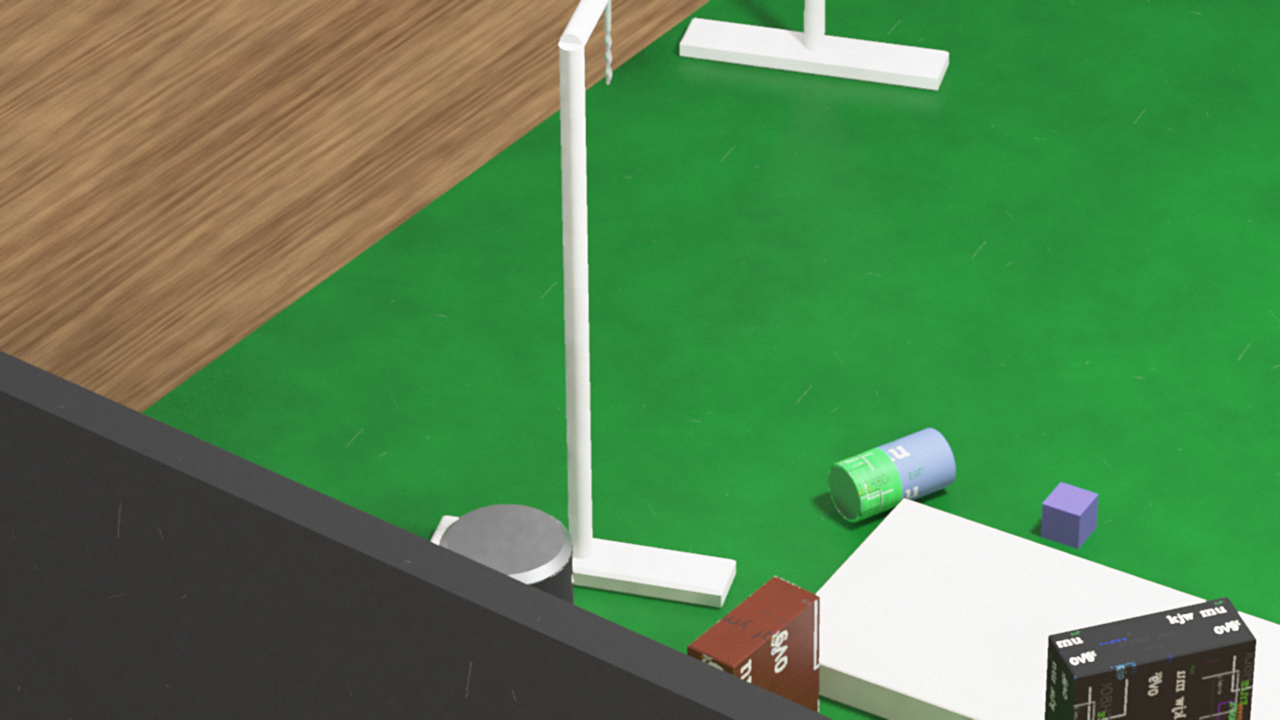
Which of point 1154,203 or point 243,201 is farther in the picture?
point 243,201

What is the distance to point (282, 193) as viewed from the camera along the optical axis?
415.1 cm

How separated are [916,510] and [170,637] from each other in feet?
2.64

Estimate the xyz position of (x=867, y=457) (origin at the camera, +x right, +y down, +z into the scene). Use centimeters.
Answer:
(12.1, 5.2, 275.0)

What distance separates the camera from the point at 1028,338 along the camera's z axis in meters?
2.90

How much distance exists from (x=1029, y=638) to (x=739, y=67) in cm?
60.6

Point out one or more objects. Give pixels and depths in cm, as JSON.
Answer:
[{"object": "battery", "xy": [891, 475], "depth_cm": 274.5}, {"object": "block", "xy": [1069, 515], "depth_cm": 272.7}]

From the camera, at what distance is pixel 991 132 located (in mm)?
3073

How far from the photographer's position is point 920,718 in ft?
8.55

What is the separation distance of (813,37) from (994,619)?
57.8 centimetres

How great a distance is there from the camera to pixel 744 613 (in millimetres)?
2554

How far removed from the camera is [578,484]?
268.5cm

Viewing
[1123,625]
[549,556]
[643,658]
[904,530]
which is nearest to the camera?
[643,658]

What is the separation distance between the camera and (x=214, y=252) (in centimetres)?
408.2

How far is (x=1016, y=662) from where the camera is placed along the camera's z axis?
8.606ft

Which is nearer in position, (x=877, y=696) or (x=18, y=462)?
(x=18, y=462)

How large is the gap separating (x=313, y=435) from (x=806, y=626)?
1.247 ft

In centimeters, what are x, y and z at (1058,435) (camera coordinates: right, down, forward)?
(22.8, 4.1, 282.1)
